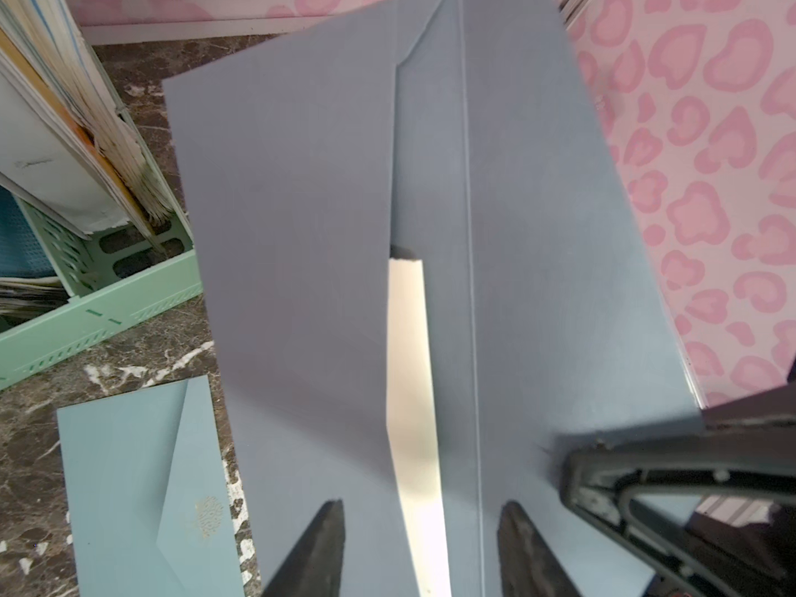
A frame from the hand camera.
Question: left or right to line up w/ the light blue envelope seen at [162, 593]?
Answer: left

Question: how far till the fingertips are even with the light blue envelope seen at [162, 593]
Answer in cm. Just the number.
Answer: 11.2

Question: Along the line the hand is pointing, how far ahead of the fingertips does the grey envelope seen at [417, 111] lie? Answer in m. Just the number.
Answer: 0.040

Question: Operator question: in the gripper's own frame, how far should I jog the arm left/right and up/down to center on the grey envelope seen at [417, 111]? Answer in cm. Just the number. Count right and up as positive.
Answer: (-0.1, 8.8)

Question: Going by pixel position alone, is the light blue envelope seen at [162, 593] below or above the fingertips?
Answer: below

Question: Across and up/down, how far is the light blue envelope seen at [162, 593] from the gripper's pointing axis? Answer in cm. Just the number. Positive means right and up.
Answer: (-21.3, -24.3)

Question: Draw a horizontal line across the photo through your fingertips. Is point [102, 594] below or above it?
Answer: below

